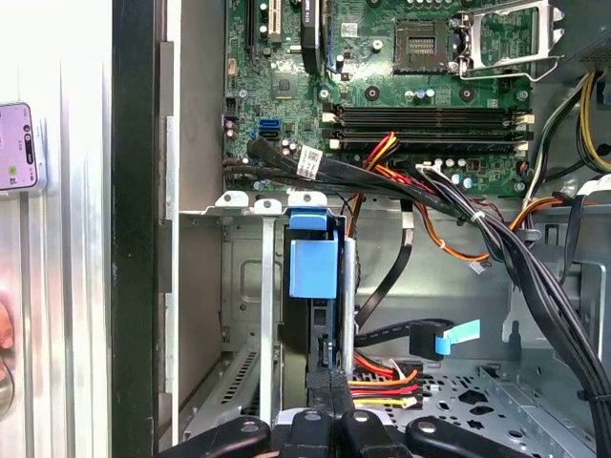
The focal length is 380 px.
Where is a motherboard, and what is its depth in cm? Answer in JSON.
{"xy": [327, 75], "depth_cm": 30.6}
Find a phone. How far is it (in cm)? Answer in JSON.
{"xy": [22, 166], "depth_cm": 33.0}
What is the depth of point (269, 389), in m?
0.18
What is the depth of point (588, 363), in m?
0.19
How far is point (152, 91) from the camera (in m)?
0.15
